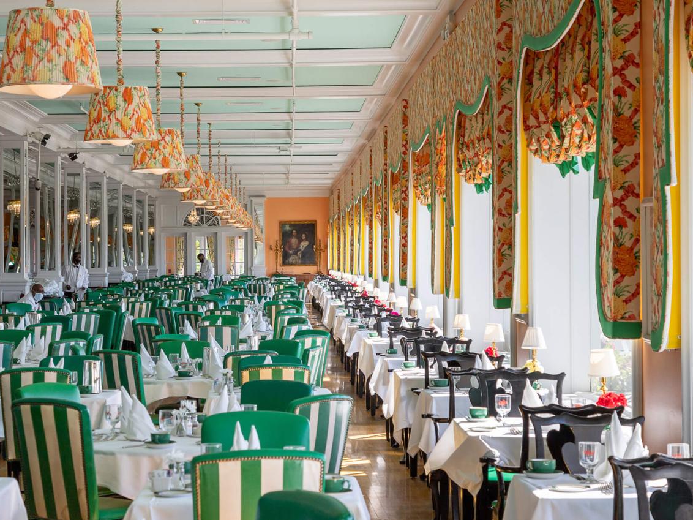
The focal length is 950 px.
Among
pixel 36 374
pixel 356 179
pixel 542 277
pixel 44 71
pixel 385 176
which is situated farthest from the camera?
pixel 356 179

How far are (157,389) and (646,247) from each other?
3931 millimetres

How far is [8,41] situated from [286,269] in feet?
98.9

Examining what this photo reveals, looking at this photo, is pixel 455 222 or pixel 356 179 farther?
pixel 356 179

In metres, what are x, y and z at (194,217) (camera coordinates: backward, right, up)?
(-33.14, -5.26, 1.49)

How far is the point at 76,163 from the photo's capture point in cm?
2132

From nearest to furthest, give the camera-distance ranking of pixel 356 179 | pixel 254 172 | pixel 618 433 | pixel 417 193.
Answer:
1. pixel 618 433
2. pixel 417 193
3. pixel 356 179
4. pixel 254 172

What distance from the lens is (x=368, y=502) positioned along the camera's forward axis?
20.9ft

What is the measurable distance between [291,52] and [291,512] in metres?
10.2

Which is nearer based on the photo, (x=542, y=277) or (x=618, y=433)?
(x=618, y=433)

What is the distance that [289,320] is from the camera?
1034 centimetres

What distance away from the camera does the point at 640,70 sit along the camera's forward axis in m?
4.67

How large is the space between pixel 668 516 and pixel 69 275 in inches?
752

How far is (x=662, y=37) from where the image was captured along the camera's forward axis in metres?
4.17

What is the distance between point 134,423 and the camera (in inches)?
189

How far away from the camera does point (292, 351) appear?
777 cm

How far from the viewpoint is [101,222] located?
75.8 feet

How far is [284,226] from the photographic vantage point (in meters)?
34.8

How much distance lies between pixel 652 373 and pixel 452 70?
566 centimetres

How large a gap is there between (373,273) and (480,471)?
1414 centimetres

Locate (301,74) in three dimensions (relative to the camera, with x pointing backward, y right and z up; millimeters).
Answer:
(-13796, -652, 2689)

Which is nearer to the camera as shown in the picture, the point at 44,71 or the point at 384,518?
the point at 44,71

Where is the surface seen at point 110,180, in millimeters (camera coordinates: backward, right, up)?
(-25831, -6380, 2136)
